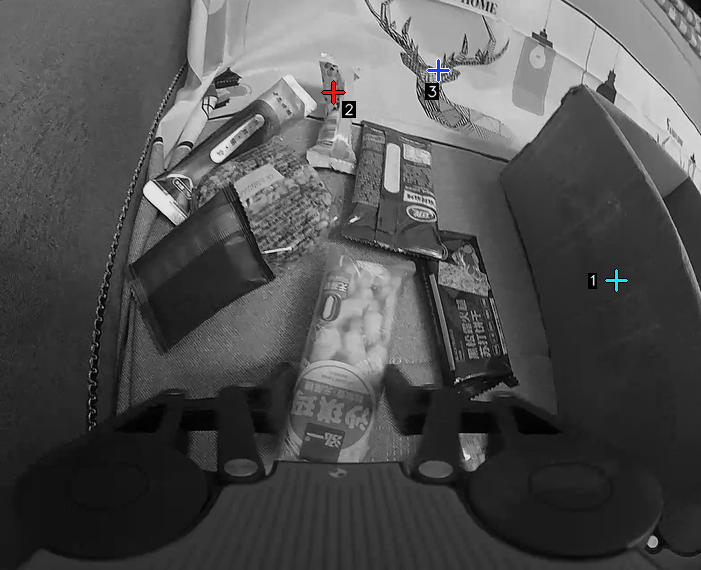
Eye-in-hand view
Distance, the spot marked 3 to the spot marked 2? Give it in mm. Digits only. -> 186
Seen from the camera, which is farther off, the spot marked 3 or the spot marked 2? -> spot marked 3
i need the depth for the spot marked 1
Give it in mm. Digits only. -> 158
